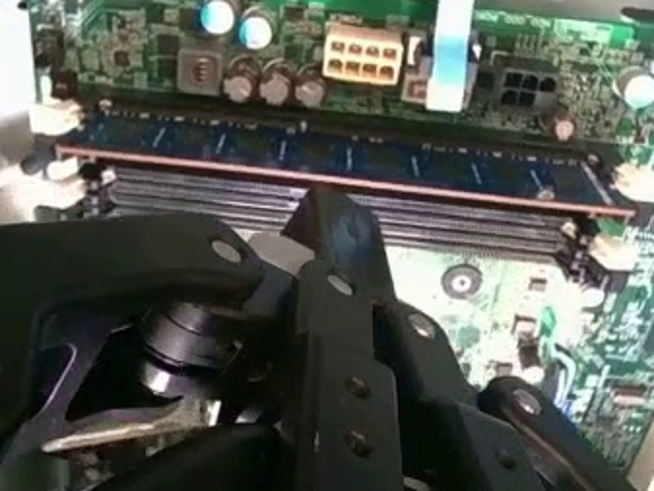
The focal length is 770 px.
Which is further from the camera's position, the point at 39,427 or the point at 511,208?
the point at 511,208

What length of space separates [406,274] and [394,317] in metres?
0.10

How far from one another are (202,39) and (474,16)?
6.8cm

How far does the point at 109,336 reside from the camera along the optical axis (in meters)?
0.10

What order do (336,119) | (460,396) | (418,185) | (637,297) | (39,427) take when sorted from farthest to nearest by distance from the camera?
(637,297) > (336,119) > (418,185) > (460,396) > (39,427)

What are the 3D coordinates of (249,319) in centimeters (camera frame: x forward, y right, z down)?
(11.1, -1.1, 1.1)

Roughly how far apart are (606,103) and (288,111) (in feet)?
0.27

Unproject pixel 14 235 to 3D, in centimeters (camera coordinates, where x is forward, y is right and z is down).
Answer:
(9.0, -3.7, -0.1)

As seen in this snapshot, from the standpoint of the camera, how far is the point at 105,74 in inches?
7.88

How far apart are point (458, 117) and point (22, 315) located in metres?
0.15

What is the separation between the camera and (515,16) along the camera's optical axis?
190 mm

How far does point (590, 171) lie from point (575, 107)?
0.02 m

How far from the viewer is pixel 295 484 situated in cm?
7.3

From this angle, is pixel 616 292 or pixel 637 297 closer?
pixel 616 292

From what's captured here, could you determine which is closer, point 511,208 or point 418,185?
point 418,185

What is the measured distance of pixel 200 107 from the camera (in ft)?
0.64

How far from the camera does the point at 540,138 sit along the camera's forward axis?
20.5 cm

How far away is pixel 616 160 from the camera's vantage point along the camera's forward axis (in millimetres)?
200

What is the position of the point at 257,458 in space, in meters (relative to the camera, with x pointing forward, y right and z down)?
(0.084, -0.008, 0.023)

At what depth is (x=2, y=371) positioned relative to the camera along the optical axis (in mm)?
71

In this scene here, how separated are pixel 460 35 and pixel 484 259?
7.4 cm

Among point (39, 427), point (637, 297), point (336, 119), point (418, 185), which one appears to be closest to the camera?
point (39, 427)

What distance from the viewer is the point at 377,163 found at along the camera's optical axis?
18.3cm
